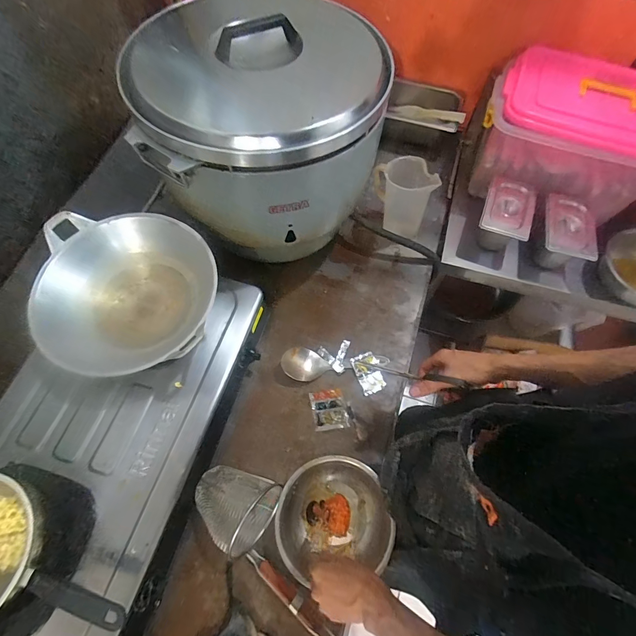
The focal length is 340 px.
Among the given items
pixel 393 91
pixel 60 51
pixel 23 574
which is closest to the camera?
pixel 23 574

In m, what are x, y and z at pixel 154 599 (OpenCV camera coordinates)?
(-0.263, 0.453, 0.551)

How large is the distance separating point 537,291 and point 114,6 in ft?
4.272

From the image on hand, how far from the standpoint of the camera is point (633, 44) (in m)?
0.782

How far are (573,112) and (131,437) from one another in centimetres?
113.1

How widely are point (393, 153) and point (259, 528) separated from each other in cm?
104.9

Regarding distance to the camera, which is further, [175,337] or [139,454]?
[175,337]

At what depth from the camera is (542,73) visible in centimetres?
79.9

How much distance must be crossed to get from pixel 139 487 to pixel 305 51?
895 mm

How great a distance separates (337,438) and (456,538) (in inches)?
13.58

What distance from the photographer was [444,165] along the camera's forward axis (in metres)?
0.945

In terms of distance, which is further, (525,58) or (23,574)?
(525,58)

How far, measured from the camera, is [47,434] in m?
0.602

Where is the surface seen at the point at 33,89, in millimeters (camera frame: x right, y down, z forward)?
(-617, -494, 741)

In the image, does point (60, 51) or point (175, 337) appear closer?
point (175, 337)

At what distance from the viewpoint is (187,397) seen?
2.164 feet

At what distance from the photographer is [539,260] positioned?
858 millimetres

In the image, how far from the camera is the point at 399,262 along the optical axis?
0.880 meters

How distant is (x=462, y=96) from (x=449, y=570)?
47.53 inches

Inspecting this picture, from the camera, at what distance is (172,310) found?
0.681 metres

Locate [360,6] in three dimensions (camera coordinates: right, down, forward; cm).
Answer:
(10.7, -79.0, 86.6)

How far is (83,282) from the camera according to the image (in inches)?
25.42

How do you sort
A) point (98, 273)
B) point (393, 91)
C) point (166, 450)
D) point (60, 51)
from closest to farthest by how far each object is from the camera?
point (166, 450)
point (98, 273)
point (60, 51)
point (393, 91)
